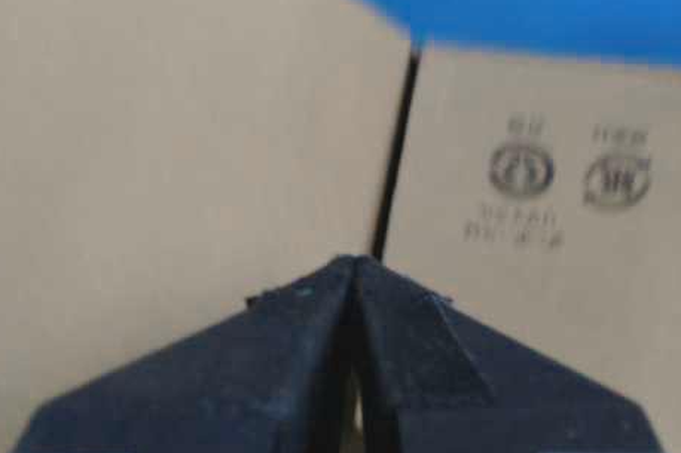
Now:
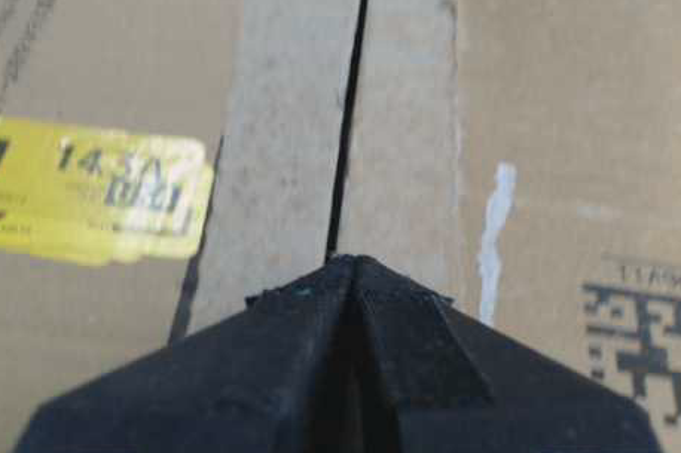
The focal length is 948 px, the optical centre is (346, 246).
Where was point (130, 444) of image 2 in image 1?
on the gripper
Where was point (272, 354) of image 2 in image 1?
on the gripper
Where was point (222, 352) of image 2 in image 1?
on the gripper
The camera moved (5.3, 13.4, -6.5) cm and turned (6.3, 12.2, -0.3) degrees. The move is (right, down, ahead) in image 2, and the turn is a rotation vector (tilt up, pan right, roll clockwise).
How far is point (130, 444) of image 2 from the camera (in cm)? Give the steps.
In image 1: it moves with the camera, so can't triangulate
Estimated depth ≈ 7.2 cm
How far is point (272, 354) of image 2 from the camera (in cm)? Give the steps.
In image 1: it moves with the camera, so can't triangulate
Estimated depth ≈ 9.6 cm
